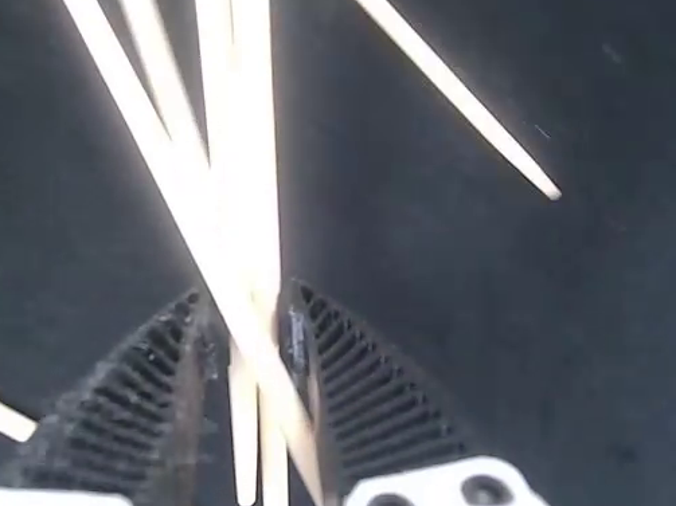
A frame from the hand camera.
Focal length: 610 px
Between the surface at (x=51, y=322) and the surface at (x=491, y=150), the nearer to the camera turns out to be the surface at (x=51, y=322).
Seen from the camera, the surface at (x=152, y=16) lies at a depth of 16.6 cm.
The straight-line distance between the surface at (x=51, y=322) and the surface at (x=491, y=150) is 14.7 cm.
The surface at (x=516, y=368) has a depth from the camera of 22.0 cm.
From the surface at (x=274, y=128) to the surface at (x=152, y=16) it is 4.7 cm.
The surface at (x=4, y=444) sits 17.7 cm from the camera.
